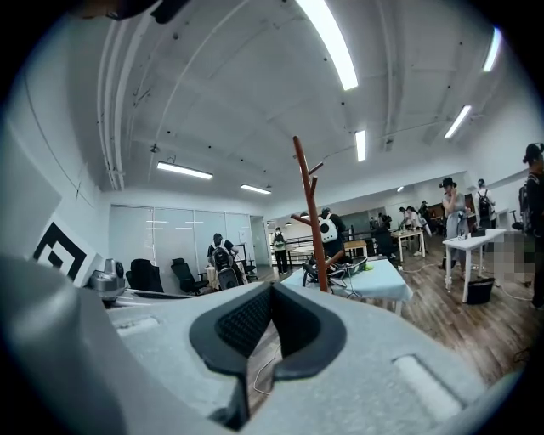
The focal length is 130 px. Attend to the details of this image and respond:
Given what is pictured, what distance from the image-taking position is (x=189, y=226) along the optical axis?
313.1 centimetres

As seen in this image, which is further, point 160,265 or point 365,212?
point 365,212

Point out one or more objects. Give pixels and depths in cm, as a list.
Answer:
- stand (311, 211): 47.2 cm

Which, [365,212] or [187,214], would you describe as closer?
[187,214]

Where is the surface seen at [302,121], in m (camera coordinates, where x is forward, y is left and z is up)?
(2.411, -0.625, 2.153)

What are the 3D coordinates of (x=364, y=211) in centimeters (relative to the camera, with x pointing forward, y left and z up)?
(463.5, -370.6, 32.4)

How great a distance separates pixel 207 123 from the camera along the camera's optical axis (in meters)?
2.08

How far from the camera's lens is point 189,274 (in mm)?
2570

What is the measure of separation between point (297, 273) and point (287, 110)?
2.92m

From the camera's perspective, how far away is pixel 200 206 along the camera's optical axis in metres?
3.46

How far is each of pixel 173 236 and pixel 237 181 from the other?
2.96 meters

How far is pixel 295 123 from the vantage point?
245.4 centimetres

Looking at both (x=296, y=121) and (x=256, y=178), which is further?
(x=256, y=178)

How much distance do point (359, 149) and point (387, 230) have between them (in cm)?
242.2

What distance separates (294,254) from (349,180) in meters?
3.53

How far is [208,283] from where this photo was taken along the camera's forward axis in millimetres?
2617

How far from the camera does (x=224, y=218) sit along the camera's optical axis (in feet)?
13.20

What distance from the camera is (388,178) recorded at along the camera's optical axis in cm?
309.2
